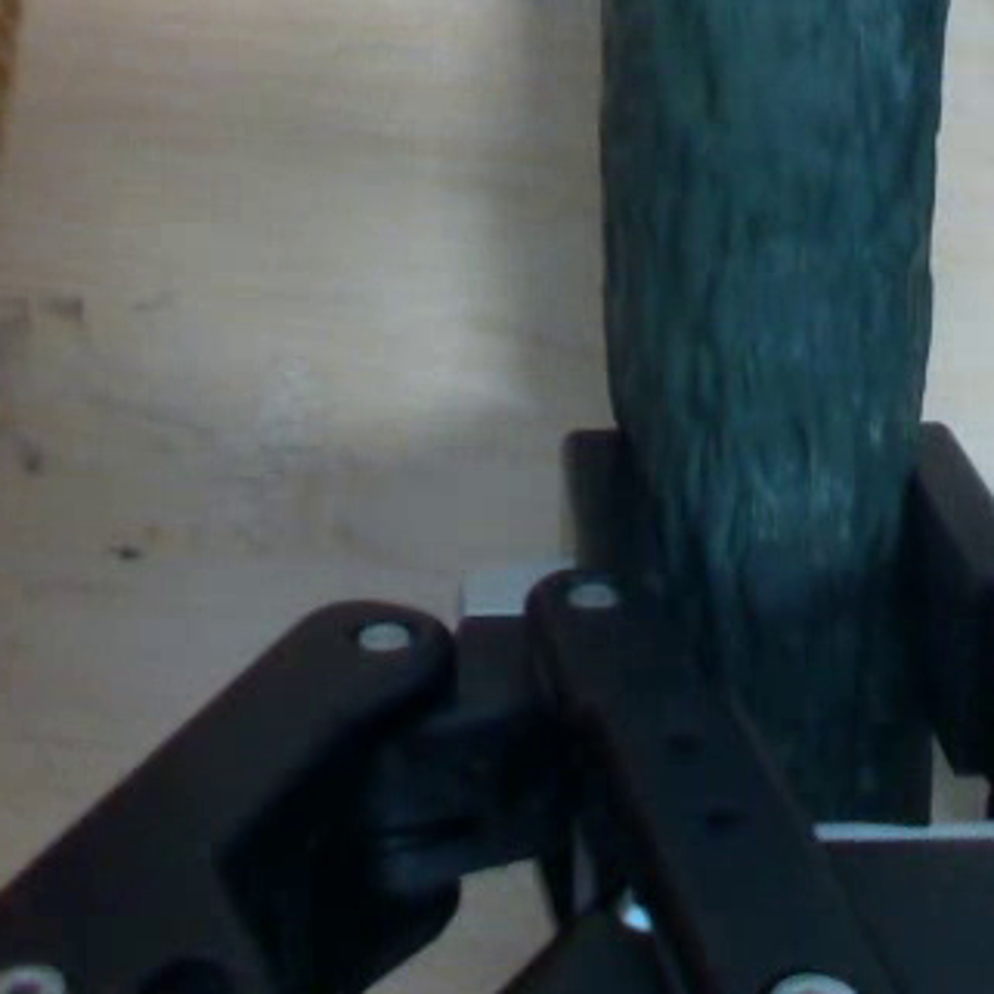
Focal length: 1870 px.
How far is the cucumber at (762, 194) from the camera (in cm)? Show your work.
True span ≈ 3.1 cm
Edge pixels: (604, 190), (929, 200)
Span in pixels = sqrt((929 - 604)^2 + (200 - 190)^2) = 325 px
Distance from the camera = focal length * true span / span in pixels = 1870 * 3.1 / 325 = 17.8 cm
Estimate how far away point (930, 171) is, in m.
0.18
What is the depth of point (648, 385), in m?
0.18
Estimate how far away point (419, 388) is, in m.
0.21
